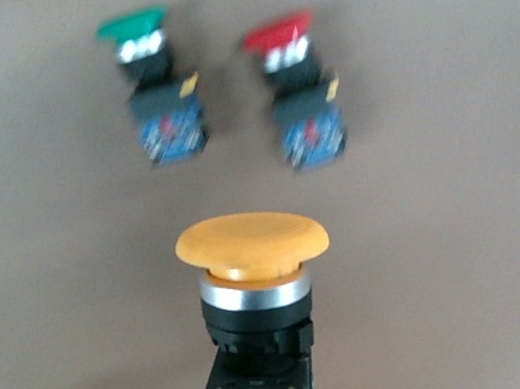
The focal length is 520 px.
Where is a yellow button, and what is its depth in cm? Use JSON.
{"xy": [259, 245], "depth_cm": 13.9}
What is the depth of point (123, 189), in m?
0.344
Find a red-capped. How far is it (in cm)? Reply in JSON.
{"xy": [279, 32], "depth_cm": 26.9}
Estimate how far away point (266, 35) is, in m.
0.270
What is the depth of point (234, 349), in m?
0.141
